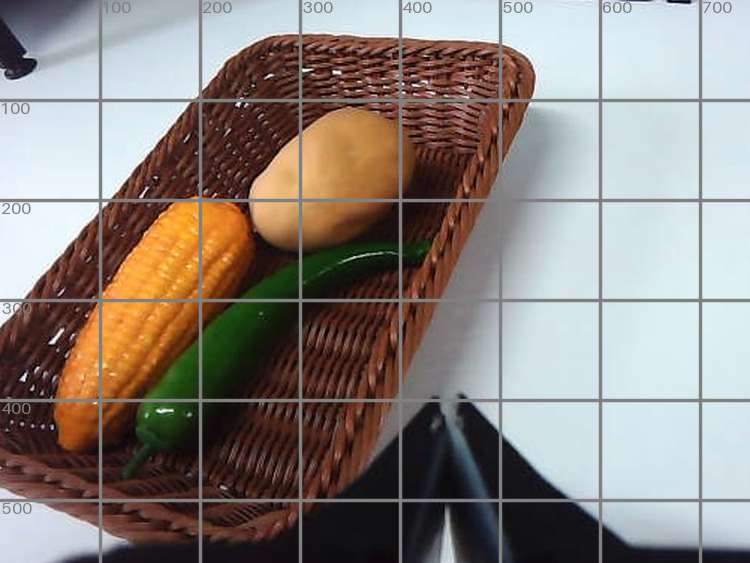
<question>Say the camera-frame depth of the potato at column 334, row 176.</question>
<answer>12.8 inches</answer>
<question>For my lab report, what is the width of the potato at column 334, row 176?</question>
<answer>2.3 inches</answer>
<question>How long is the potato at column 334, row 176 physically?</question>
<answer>3.5 inches</answer>
